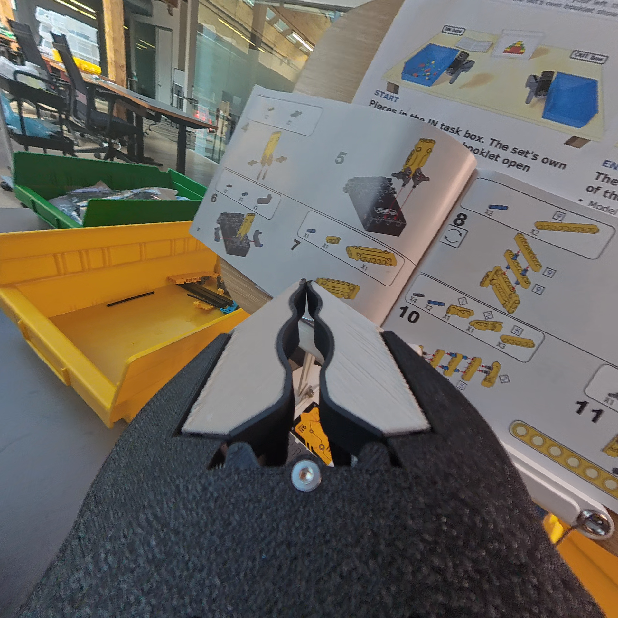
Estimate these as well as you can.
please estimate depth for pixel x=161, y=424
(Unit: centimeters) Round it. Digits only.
6

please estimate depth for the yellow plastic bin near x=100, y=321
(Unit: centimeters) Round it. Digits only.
33

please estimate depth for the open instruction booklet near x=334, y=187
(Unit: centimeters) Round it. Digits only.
16

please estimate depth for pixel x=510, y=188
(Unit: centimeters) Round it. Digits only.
14

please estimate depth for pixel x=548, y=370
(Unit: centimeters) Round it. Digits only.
13

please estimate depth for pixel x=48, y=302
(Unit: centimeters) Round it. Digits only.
30

